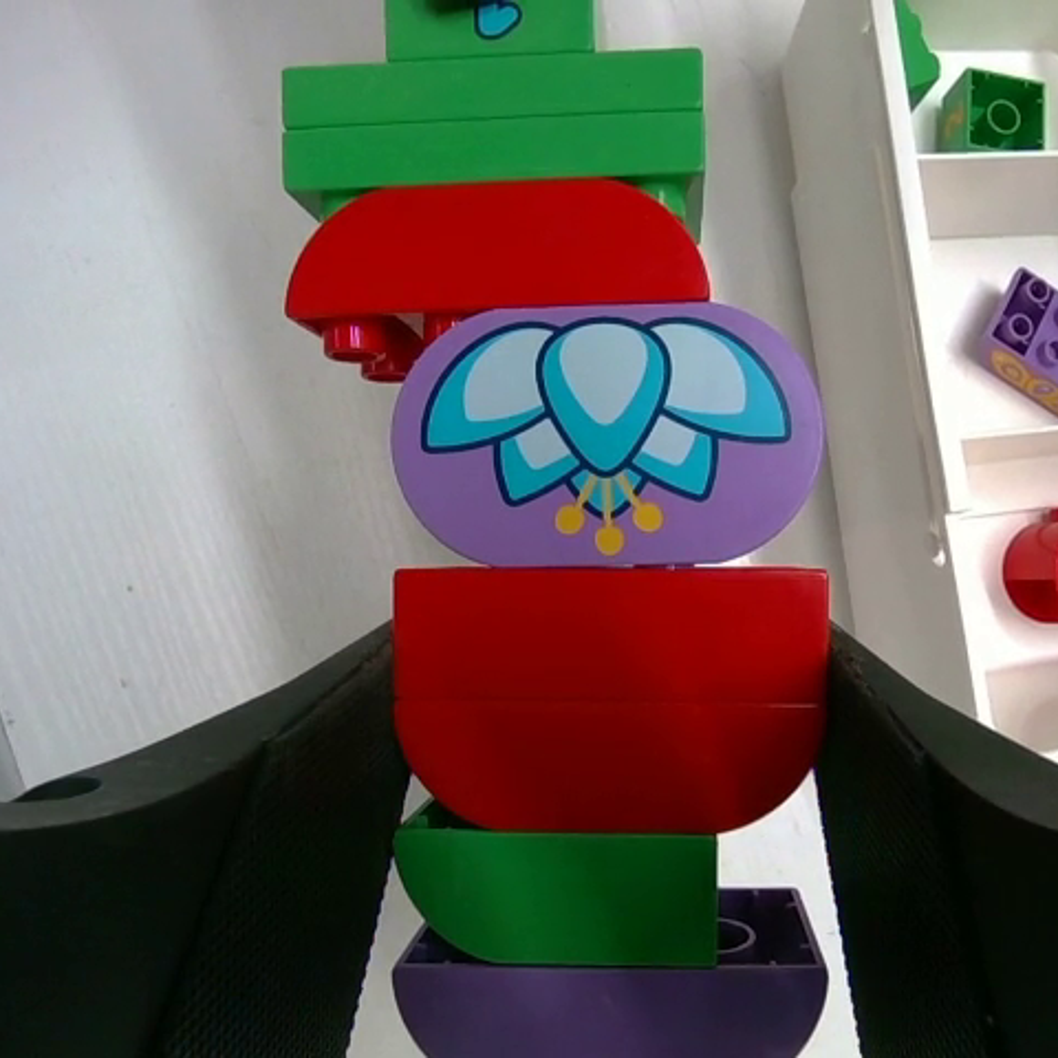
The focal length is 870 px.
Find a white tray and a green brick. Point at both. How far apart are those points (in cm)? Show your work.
White tray: pixel (860, 331), depth ≈ 27.0 cm
Green brick: pixel (990, 106), depth ≈ 31.5 cm
Difference across the image ≈ 11.2 cm
Depth difference = 31.5 − 27.0 = 4.5 cm
Total distance = √(difference across the image² + depth difference²) = √(11.2² + 4.5²) = 12.1 cm
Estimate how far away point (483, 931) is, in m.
0.124
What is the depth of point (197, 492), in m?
0.279
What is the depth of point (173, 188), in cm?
28.5
